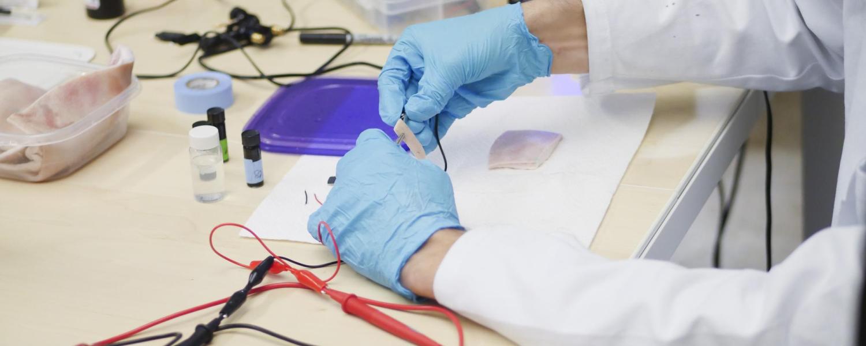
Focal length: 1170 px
Please tell me the depth of the glass vial with white cap at (206,164) as seen from the camera.
Answer:
~1002 mm
Please tell me the depth of the white paper towel as seen from the camera.
Answer:
~1006 mm
Please tell me the depth of the blue nitrile glove at (384,207) as seen from the camera.
Answer:
~908 mm
Please tell me the depth of the spot at (513,273) as seen from the camera.
Answer:
~850 mm
Please tell me the depth of the plastic container lid at (320,116) as seen from the camera.
Answer:
~1134 mm
Please tell me the depth of the spot at (273,134) as seen from the camera.
Answer:
~1105 mm
how far is the white paper towel at (504,190) from the plastic container lid at (320,116) in real life
Answer:
~226 mm
Tell me how far into the scene the spot at (158,113) sits, measured from the camera.
Answer:
~1156 mm
